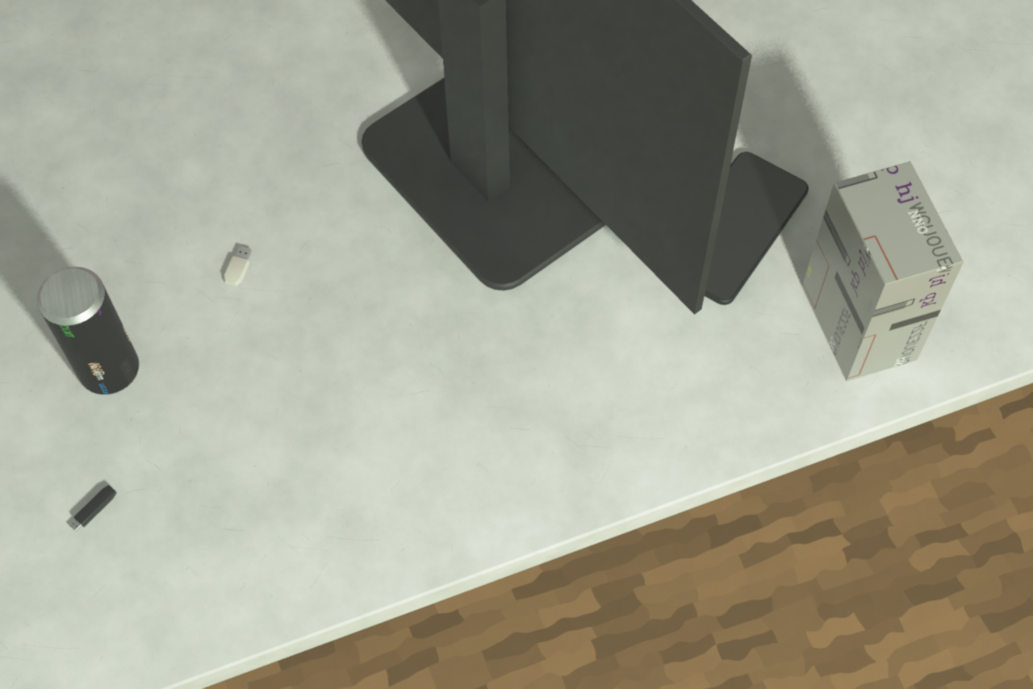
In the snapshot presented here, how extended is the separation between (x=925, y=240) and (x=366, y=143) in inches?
20.62

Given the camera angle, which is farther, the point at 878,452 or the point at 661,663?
the point at 878,452

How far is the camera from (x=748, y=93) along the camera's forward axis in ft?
4.89

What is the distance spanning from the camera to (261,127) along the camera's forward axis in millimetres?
1477

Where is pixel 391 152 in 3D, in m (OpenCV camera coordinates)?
(-0.116, -0.177, 1.450)

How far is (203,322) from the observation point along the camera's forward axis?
1.38 meters

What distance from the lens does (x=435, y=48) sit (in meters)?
1.38

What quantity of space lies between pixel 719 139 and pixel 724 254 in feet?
1.14

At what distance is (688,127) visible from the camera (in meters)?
1.08

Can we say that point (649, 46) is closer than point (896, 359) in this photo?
Yes

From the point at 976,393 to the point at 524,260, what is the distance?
0.41 meters

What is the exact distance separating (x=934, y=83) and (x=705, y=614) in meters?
0.90

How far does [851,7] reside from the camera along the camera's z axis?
153.7 cm

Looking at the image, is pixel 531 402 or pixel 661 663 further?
pixel 661 663

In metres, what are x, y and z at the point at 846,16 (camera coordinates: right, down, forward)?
(0.322, -0.319, 1.532)

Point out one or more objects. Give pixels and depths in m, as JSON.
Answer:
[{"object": "box", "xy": [880, 270], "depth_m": 1.206}, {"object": "USB stick", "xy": [237, 266], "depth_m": 1.398}]

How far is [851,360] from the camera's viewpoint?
132.1 cm

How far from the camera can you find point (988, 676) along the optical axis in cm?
209.6
